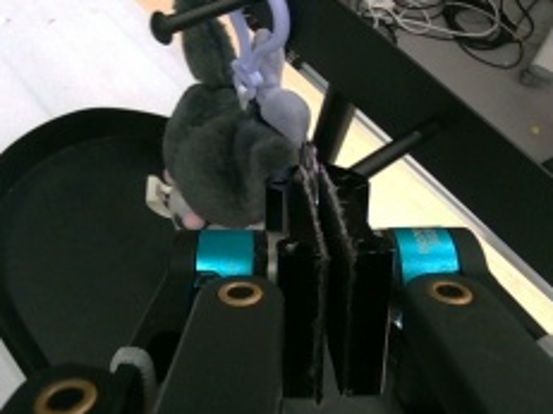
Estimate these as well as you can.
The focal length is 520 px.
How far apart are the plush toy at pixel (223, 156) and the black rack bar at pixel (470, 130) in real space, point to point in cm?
9.3
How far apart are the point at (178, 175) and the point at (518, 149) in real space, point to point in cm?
13.0
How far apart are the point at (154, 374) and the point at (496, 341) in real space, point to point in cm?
4.3
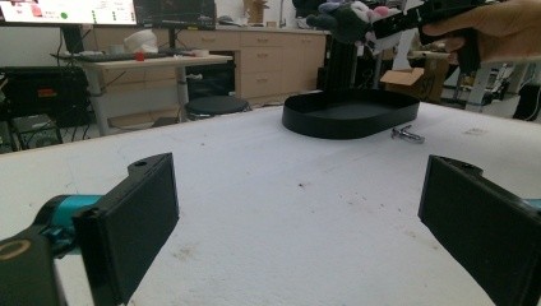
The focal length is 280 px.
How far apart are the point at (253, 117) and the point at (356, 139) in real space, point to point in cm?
18.1
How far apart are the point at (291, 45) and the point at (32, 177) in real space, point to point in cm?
320.3
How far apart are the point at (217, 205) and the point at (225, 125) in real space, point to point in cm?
22.3
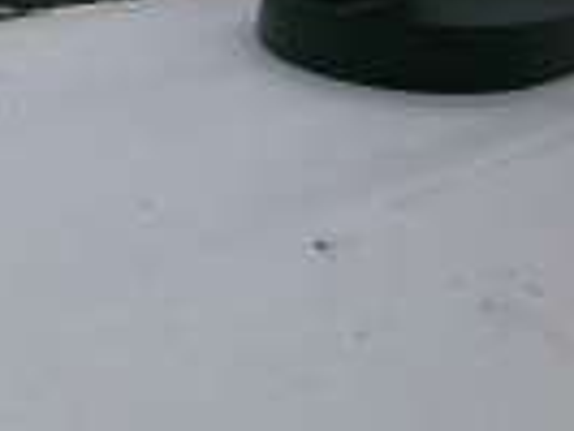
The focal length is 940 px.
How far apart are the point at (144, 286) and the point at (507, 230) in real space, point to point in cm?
11.3
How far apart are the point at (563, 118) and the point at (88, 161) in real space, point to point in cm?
19.0
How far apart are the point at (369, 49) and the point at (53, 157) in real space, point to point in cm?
14.4
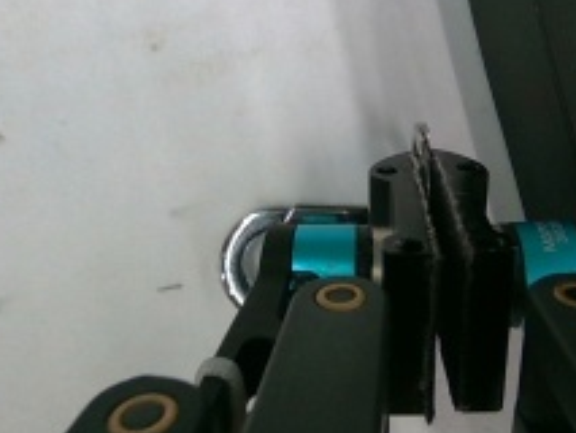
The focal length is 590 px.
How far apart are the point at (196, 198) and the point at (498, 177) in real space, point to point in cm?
6.4
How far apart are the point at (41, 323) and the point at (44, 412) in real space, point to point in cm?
1.7
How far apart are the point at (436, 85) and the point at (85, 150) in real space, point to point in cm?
7.4
